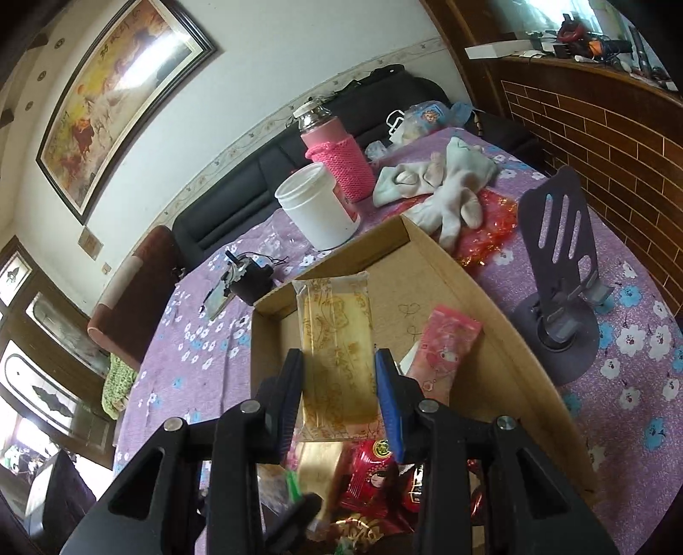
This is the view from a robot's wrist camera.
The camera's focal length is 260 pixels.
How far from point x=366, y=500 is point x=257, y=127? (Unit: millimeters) approx 1693 millimeters
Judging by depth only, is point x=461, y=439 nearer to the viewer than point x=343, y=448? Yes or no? Yes.
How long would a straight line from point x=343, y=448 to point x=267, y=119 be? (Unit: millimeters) ~1637 millimeters
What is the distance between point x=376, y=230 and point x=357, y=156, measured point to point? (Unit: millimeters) Approximately 187 millimeters.
